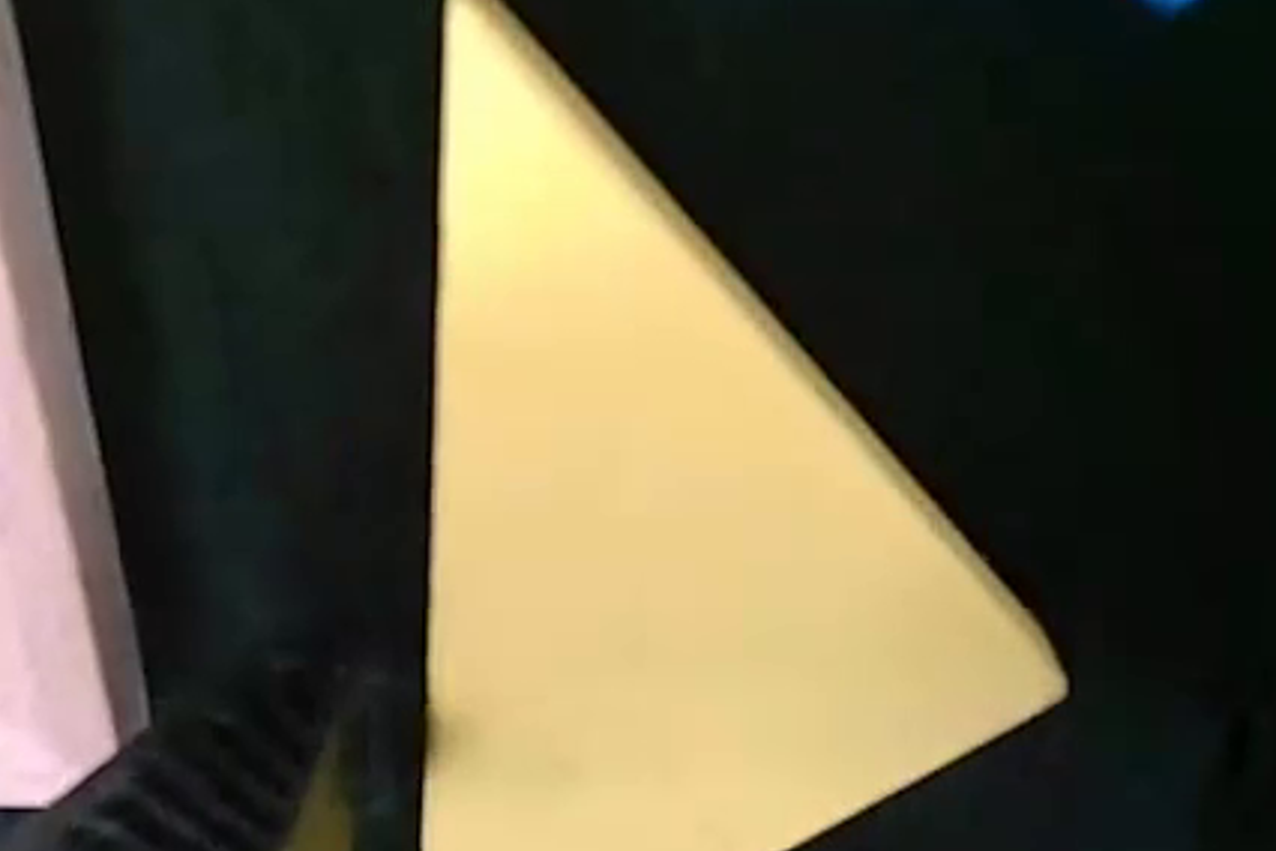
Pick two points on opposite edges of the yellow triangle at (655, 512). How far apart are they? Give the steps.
True size: about 4.0 cm
Edge pixels: (431, 506), (946, 520)
Apparent size = sqrt((946 - 431)^2 + (520 - 506)^2) = 515 px
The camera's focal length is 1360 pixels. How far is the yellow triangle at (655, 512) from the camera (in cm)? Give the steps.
Depth = focal length * true size / apparent size = 1360 * 4.0 / 515 = 10.6 cm
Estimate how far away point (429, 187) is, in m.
0.093
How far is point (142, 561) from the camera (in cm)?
11.1
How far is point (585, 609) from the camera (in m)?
0.111
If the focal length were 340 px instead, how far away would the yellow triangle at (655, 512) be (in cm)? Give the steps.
Depth = focal length * true size / apparent size = 340 * 4.0 / 515 = 2.6 cm
